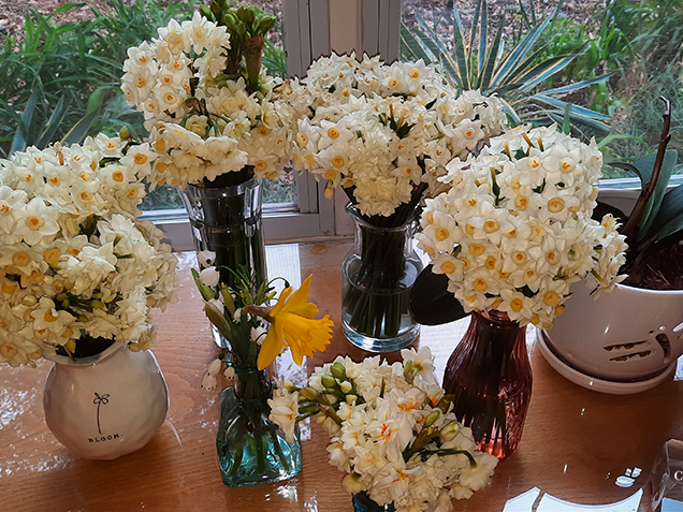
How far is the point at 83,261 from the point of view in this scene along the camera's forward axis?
0.61 meters

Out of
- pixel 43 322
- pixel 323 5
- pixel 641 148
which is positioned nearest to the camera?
pixel 43 322

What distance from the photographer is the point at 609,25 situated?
48.9 inches

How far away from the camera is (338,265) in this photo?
1228 mm

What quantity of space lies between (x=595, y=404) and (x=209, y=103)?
0.68 m

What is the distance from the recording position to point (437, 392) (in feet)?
2.26

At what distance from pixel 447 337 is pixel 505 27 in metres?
0.60

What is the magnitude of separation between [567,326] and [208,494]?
1.74 ft

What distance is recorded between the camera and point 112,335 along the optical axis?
2.24ft

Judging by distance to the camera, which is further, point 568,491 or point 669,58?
point 669,58

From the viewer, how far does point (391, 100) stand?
2.48ft

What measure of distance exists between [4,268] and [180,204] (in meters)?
0.76

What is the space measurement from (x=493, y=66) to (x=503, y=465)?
0.77 metres

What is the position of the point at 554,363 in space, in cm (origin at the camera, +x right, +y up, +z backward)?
(32, -16, -98)

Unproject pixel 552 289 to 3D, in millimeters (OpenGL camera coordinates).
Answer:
(199, -31, -612)

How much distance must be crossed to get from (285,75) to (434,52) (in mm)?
286

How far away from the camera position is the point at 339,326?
3.51 feet

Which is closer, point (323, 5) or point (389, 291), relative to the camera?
point (389, 291)

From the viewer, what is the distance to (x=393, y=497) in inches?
24.1

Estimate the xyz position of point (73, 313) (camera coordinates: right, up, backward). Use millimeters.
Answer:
(-272, -59, -661)

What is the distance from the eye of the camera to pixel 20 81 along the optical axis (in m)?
1.19

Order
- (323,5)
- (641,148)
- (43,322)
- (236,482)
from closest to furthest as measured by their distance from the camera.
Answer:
(43,322) → (236,482) → (323,5) → (641,148)

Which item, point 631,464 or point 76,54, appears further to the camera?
point 76,54
